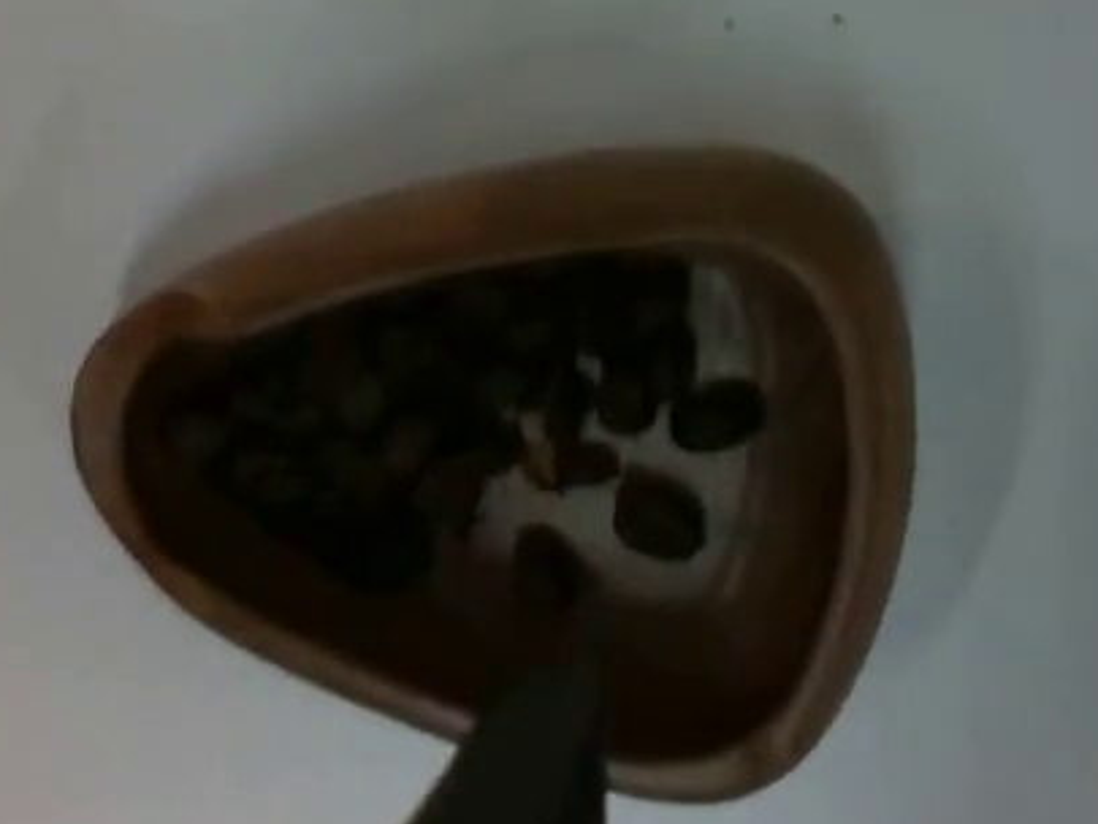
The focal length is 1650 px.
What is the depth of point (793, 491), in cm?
19.6
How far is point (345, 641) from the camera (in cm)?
19.5
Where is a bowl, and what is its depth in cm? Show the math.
Pixel: (733, 646)
Edge pixels: (82, 475), (909, 475)
Apparent size = 909 - 82 = 827 px
Physical size ≈ 9.3 cm
Distance from the camera = focal length * physical size / apparent size = 1650 * 9.3 / 827 = 18.6 cm
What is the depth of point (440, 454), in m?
0.20
